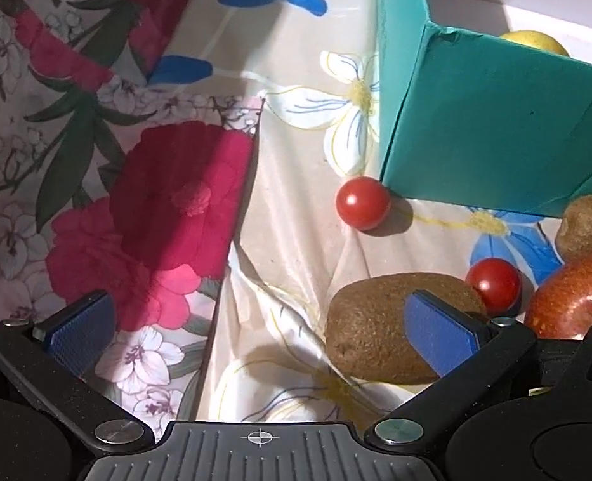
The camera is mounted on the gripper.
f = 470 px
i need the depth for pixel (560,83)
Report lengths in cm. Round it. It's roughly 16 centimeters from the lens.
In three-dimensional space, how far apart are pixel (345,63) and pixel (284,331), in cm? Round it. It comes to 18 centimeters.
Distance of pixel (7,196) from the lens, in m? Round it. Roughly 0.21 meters from the viewpoint.
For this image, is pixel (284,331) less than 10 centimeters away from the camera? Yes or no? no
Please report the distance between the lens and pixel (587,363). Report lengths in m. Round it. Pixel (587,363) sits about 0.08 meters away.
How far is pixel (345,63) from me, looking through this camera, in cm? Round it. Close to 29 centimeters.
